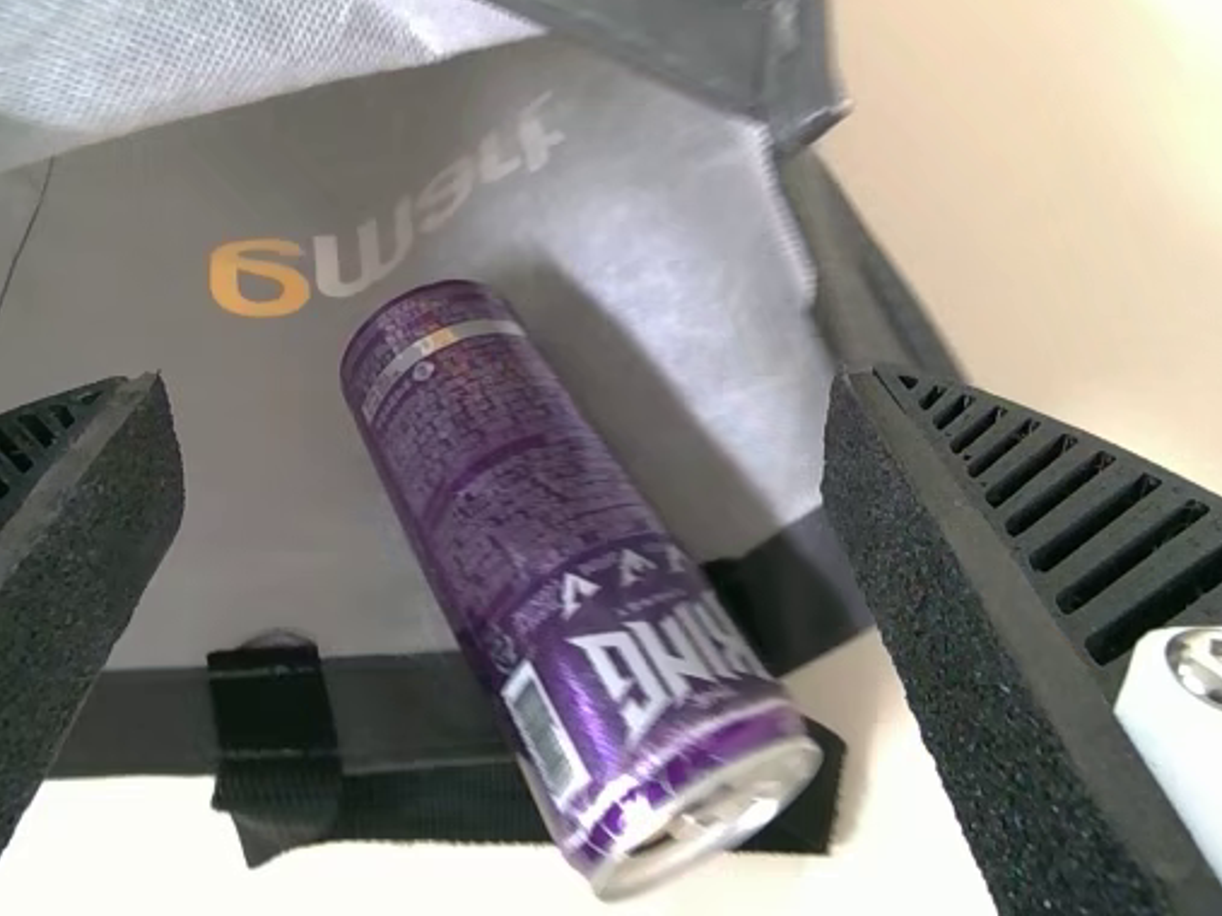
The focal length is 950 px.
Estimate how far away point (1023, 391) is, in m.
0.27
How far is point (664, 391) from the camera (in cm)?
31.2
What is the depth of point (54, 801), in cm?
33.4
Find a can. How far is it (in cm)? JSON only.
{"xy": [557, 582], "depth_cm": 22.3}
